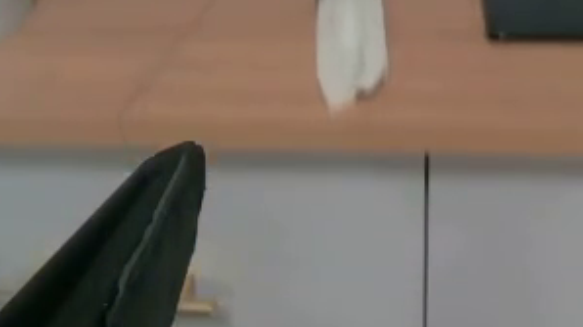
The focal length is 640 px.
Prompt: How far does the surface at x=249, y=308 lie from the point of view of this shot?
Response: 19.0 inches

Prompt: How far does the surface at x=472, y=208 lie from the point of view of this shot?
Response: 15.3 inches

Prompt: How far does the surface at x=362, y=153 lie from the point of view of this shot?
Response: 14.7 inches

